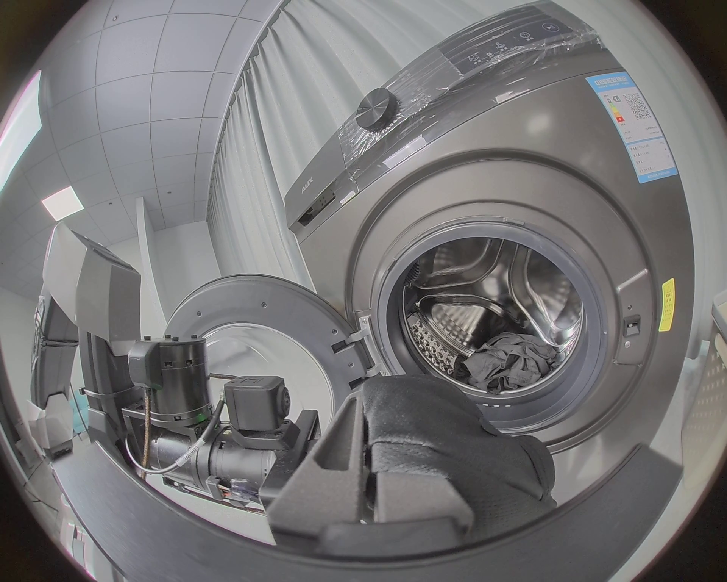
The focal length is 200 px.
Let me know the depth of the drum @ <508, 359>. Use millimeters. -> Maybe 321 millimeters.
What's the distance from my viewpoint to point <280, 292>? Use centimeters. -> 32.0 centimeters.
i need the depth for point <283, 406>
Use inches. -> It's 4.4 inches away.
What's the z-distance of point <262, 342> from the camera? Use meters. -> I'd say 0.315 meters.
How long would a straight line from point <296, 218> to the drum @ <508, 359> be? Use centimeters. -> My estimate is 51.3 centimeters.
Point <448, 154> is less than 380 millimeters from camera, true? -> Yes.
